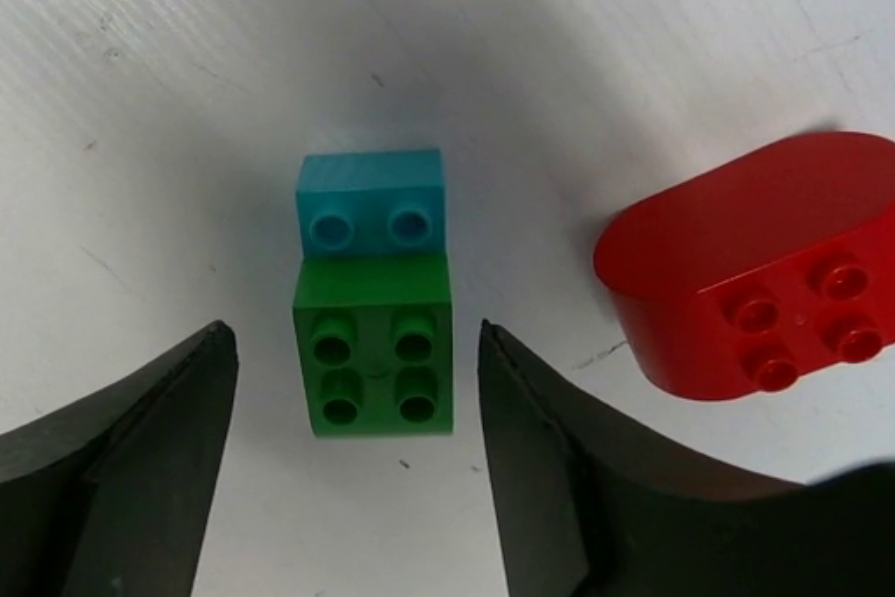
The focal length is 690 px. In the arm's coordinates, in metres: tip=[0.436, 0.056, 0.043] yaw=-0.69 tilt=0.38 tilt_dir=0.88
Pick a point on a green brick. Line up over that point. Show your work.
Green brick: at (371, 315)
Going straight down, the gripper lands at: (355, 336)
Gap right in the picture ≈ 0.003 m
Gap up in the picture ≈ 0.012 m
Picture right, in the arm's axes = (cos(yaw), sin(yaw)) = (cos(-0.69), sin(-0.69)) = (0.771, -0.637)
Picture up, in the arm's axes = (-sin(yaw), cos(yaw)) = (0.637, 0.771)
Move = gap right * picture right + gap up * picture up = 0.003 * (0.771, -0.637) + 0.012 * (0.637, 0.771) = (0.010, 0.007) m
Goal = tip + move = (0.436, 0.056) + (0.010, 0.007) = (0.446, 0.063) m
Length of the move = sqrt(0.010^2 + 0.007^2) = 0.012 m
Lined up before moving (within 0.02 m)? 0.012 < 0.02, so yes
